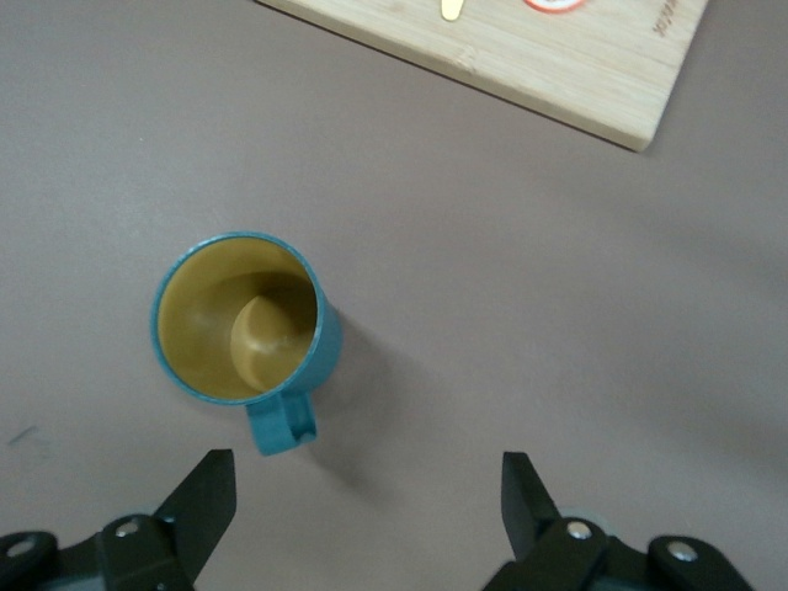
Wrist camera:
Question: what's the in-plane offset to the cup seen at (240,320) from the tool tip's line
Answer: Move the gripper 0.095 m to the left and 0.035 m up.

Question: How far is the cup seen at (240,320) in front of your fingers, counting only the direction they point?
Answer: Looks like 0.156 m.

